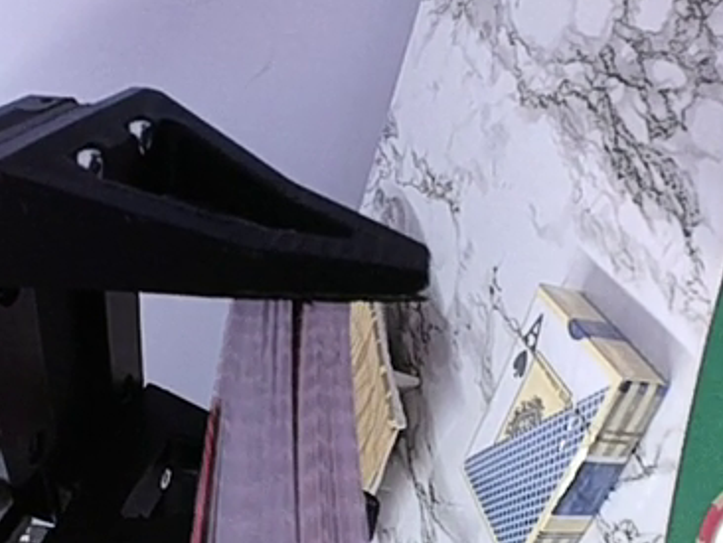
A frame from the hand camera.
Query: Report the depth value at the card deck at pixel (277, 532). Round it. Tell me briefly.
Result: Around 6 cm.
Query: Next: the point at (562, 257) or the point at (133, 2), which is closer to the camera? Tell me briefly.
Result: The point at (562, 257) is closest.
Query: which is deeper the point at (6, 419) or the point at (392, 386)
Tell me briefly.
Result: The point at (392, 386), it's more distant.
